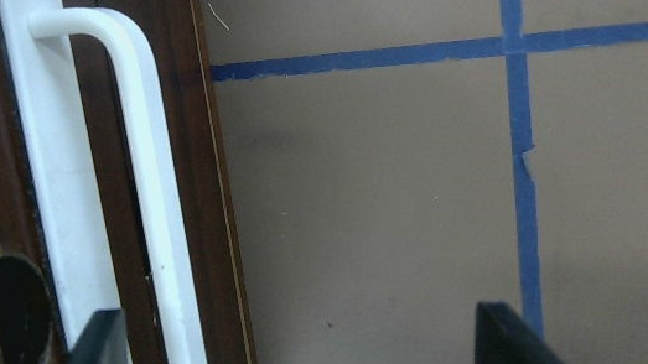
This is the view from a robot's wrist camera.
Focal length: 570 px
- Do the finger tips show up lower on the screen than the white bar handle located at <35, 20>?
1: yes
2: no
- 1
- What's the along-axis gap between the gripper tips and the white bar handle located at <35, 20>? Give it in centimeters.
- 1.1 cm
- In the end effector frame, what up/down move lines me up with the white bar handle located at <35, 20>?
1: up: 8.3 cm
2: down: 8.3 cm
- 1
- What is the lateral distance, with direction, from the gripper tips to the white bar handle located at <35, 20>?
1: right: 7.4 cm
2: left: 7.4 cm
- 2
